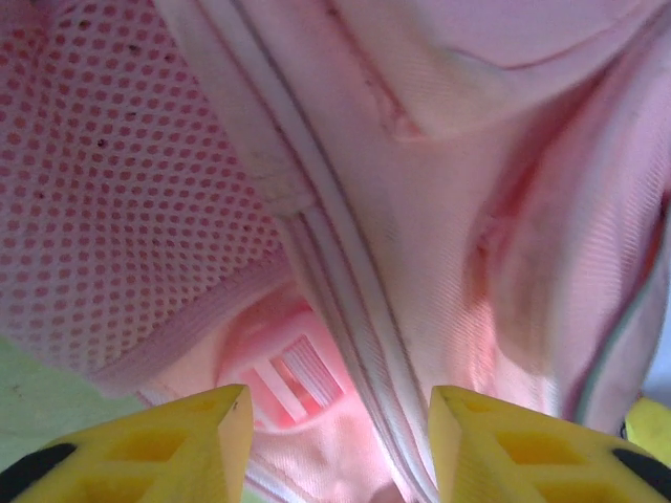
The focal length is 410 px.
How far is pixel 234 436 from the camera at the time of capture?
0.262ft

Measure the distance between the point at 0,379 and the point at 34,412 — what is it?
13mm

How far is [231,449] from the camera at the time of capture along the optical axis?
7.8 centimetres

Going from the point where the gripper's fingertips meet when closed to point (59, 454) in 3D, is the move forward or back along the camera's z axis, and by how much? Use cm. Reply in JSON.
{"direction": "back", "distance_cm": 3.3}

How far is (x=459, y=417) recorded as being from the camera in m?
0.074

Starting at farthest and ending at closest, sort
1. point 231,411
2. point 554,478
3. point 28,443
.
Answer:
point 28,443 > point 231,411 > point 554,478

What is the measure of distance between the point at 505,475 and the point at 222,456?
4.7 centimetres

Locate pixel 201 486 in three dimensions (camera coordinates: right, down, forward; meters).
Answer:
(-0.021, 0.037, 0.063)

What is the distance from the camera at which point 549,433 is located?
2.72 inches

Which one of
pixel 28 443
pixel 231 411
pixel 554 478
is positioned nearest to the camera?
pixel 554 478

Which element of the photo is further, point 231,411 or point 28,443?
point 28,443

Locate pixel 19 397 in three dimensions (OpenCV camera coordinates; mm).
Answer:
(-86, 40, 111)

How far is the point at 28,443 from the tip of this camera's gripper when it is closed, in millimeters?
91

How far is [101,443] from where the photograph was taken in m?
0.065

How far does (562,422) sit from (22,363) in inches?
5.13

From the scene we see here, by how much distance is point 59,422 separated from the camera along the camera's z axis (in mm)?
118

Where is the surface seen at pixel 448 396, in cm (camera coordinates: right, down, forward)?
(2.3, 2.9, 8.3)

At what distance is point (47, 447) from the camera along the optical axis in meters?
0.064

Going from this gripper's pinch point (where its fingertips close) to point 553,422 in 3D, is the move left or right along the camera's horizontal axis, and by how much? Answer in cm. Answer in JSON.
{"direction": "right", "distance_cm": 3.7}

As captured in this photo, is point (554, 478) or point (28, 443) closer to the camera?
point (554, 478)

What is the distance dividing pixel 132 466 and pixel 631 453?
7.5 centimetres

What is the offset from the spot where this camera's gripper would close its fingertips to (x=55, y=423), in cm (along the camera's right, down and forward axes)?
(-8.2, 2.0, 2.2)

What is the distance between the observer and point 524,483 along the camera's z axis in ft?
0.182

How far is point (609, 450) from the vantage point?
0.207ft

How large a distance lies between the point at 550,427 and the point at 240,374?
8.1cm

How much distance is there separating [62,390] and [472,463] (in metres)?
0.113

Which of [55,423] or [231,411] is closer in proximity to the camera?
[231,411]
